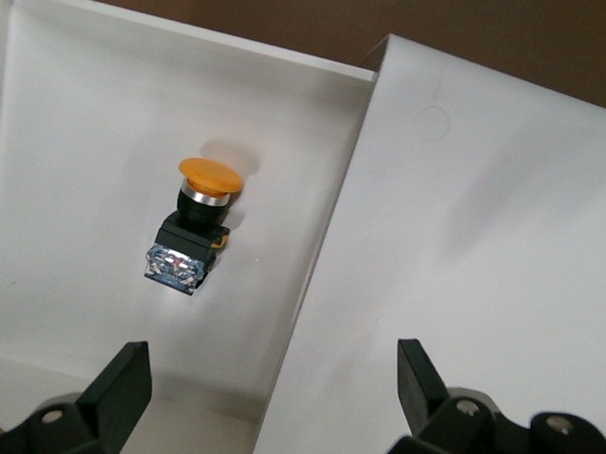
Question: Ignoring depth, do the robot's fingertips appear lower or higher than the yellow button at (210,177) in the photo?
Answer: lower

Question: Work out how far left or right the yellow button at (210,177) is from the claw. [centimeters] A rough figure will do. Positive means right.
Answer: -4

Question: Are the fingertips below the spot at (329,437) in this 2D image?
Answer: no

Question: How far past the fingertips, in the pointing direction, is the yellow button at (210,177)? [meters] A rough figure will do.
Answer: 0.09

